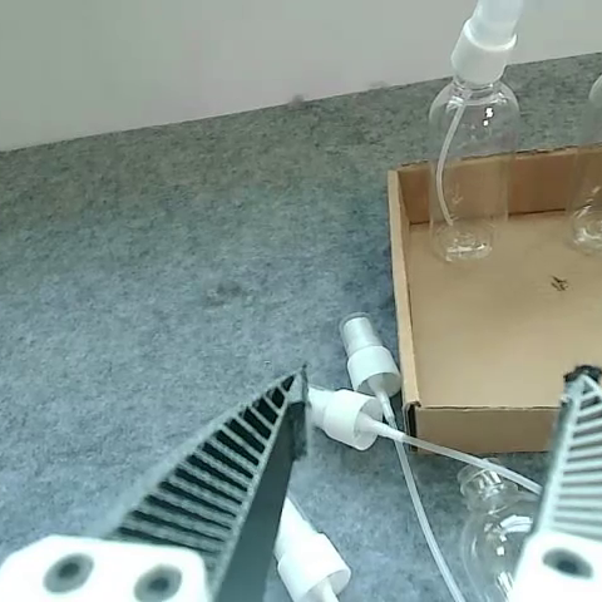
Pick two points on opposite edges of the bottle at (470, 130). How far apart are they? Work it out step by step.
Real size ≈ 3.9 cm
Opposite edges: (430, 129), (516, 132)
Size in pixels = √((516 − 430)² + (132 − 129)²) = 86 px
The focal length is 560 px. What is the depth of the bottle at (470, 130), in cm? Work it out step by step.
Distance from the camera = focal length × real size / size in pixels = 560 × 3.9 / 86 = 25.4 cm
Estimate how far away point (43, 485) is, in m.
0.27
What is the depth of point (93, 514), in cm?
25.4
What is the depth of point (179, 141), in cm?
44.4
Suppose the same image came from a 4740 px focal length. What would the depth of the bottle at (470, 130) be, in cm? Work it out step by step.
Distance from the camera = focal length × real size / size in pixels = 4740 × 3.9 / 86 = 215.0 cm
